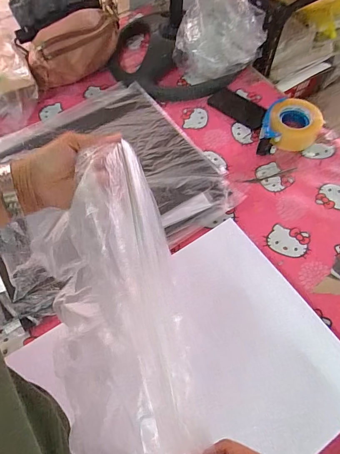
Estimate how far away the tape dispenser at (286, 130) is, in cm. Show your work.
Opposite edges: (261, 124), (324, 124)
True size ≈ 15.2 cm
Size in the image = 324 − 261 = 63 px
Focal length ≈ 330 px
Depth = focal length × true size ÷ size in the image = 330 × 15.2 ÷ 63 = 79.6 cm
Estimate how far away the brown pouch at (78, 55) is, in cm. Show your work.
Opposite edges: (29, 70), (119, 25)
True size ≈ 27.8 cm
Size in the image = √((119 − 29)² + (70 − 25)²) = 101 px
Depth = focal length × true size ÷ size in the image = 330 × 27.8 ÷ 101 = 90.8 cm
